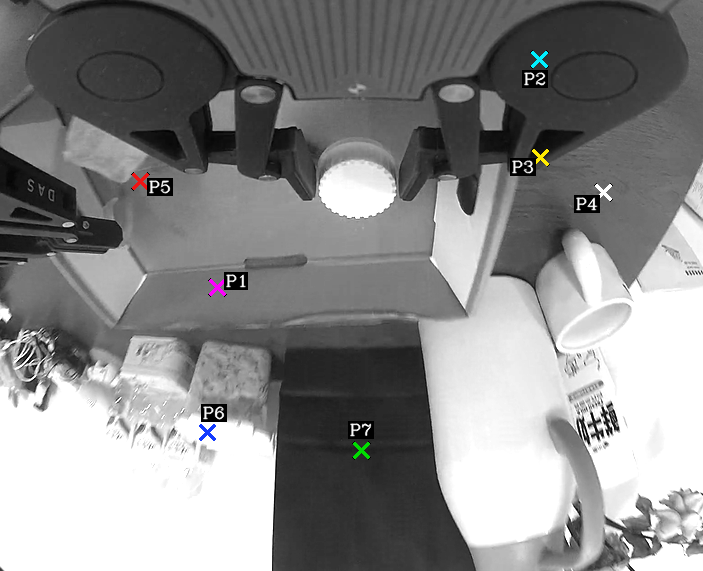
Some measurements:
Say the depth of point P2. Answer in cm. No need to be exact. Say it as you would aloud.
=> Four centimetres
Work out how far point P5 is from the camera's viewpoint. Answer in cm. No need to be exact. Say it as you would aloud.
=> Twenty-three centimetres
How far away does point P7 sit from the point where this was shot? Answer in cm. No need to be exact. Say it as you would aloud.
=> Thirty-six centimetres
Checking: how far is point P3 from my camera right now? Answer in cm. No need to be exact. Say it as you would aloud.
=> Eight centimetres
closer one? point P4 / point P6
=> Point P4
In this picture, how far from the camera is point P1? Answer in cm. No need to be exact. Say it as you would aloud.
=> Twenty-nine centimetres
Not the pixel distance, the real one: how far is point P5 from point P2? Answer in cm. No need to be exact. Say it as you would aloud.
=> Twenty-eight centimetres
